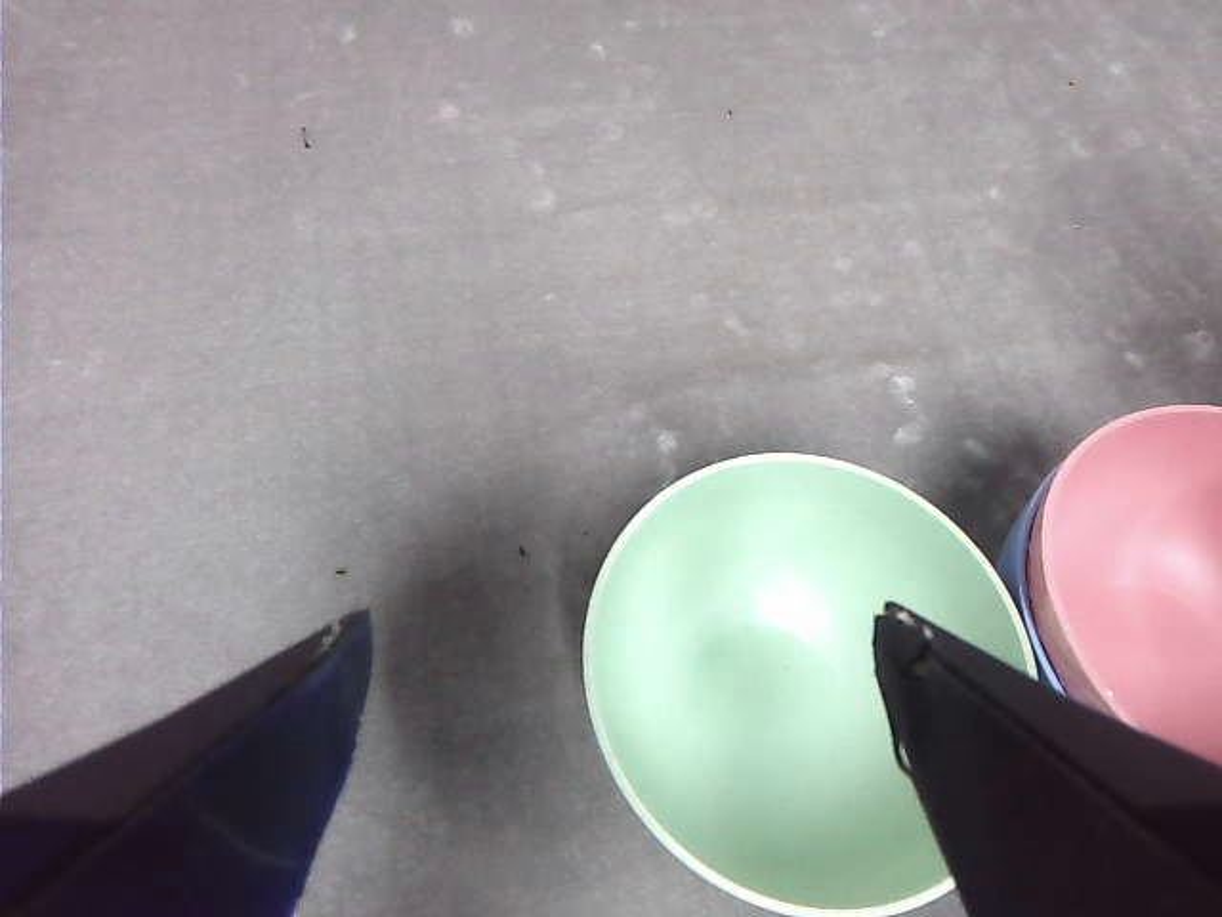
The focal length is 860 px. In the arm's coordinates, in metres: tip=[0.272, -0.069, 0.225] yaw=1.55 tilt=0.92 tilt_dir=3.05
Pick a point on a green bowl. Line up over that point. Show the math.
Green bowl: at (745, 736)
Going straight down, the gripper lands at: (575, 848)
Offset right in the image ≈ 0.063 m
Offset up in the image ≈ 0.037 m
Image right, in the arm's axes = (cos(yaw), sin(yaw)) = (cos(1.55), sin(1.55)) = (0.021, 1.000)
Image up, in the arm's axes = (-sin(yaw), cos(yaw)) = (-1.000, 0.021)
Move = offset right · image right + offset up · image up = 0.063 · (0.021, 1.000) + 0.037 · (-1.000, 0.021) = (-0.036, 0.064) m
Target = tip + move = (0.272, -0.069) + (-0.036, 0.064) = (0.236, -0.005) m
Length of the move = √((-0.036)² + 0.064²) = 0.073 m
Lined up before the move (within 0.02 m)? 0.073 ≥ 0.02, so no
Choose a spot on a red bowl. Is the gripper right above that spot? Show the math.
Red bowl: at (1127, 539)
Going straight down, the gripper lands at: (575, 848)
Offset right in the image ≈ 0.227 m
Offset up in the image ≈ 0.117 m
Image right, in the arm's axes = (cos(yaw), sin(yaw)) = (cos(1.55), sin(1.55)) = (0.021, 1.000)
Image up, in the arm's axes = (-sin(yaw), cos(yaw)) = (-1.000, 0.021)
Move = offset right · image right + offset up · image up = 0.227 · (0.021, 1.000) + 0.117 · (-1.000, 0.021) = (-0.112, 0.229) m
Target = tip + move = (0.272, -0.069) + (-0.112, 0.229) = (0.160, 0.160) m
Length of the move = √((-0.112)² + 0.229²) = 0.255 m
Lined up (within 0.02 m)? 0.255 ≥ 0.02, so no
